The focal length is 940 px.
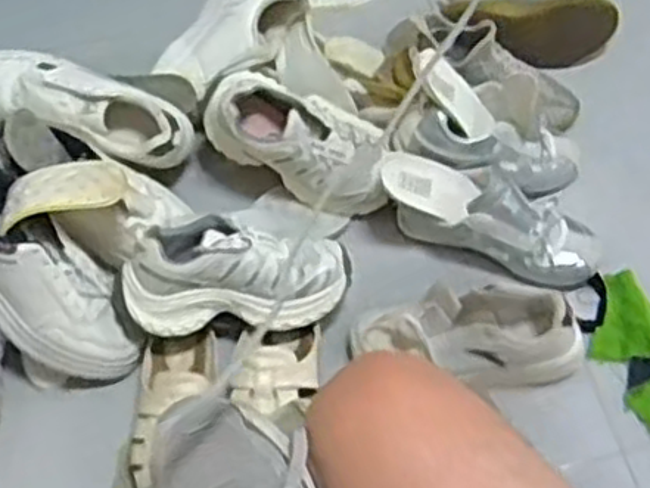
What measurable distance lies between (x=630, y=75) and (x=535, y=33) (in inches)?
5.85

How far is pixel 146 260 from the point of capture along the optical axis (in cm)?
103.1

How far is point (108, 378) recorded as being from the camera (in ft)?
3.633

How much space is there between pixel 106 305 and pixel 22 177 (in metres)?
0.175

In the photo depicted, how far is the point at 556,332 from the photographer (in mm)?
1047

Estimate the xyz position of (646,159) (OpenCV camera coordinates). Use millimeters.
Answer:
(471, -123, 1369)

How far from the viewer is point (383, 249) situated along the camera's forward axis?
3.936 feet

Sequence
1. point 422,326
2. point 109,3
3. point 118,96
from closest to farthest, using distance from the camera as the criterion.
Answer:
point 422,326 < point 118,96 < point 109,3

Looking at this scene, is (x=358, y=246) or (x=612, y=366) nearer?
(x=612, y=366)

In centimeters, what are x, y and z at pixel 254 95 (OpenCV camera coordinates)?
(-8.9, -18.8, 118.4)

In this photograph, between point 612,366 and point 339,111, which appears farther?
point 339,111

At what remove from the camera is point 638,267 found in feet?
4.753

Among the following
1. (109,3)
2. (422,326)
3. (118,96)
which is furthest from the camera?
(109,3)

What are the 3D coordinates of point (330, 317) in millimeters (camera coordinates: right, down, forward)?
(7, 88, 1127)

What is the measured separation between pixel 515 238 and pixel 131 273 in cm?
45.0

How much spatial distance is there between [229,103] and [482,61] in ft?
1.146

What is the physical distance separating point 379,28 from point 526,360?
0.638 meters

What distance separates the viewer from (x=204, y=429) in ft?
1.855

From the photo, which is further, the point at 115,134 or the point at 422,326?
the point at 115,134

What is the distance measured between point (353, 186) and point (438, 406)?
648 millimetres

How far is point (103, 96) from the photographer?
3.799 feet

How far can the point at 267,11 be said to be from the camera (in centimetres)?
125.6

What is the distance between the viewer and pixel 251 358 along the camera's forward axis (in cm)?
104.2
